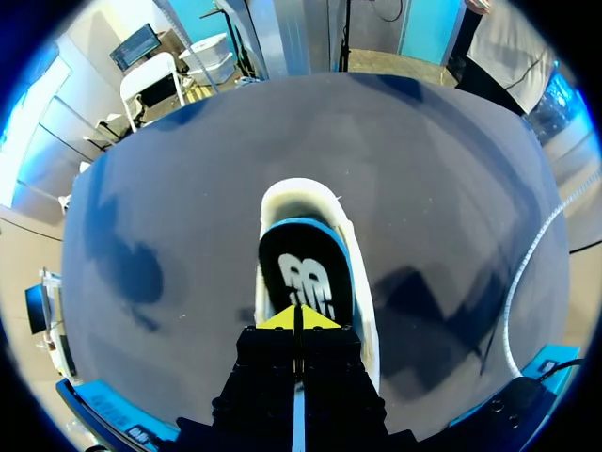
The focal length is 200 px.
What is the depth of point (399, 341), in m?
0.182
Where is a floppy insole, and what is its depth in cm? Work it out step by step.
Location: (304, 259)
Edge pixels: (261, 271), (350, 271)
Size in the image = 350 - 261 = 89 px
Physical size ≈ 5.6 cm
Depth = focal length × physical size / size in the image = 200 × 5.6 / 89 = 12.6 cm
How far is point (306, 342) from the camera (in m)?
0.072
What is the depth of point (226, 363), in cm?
19.6
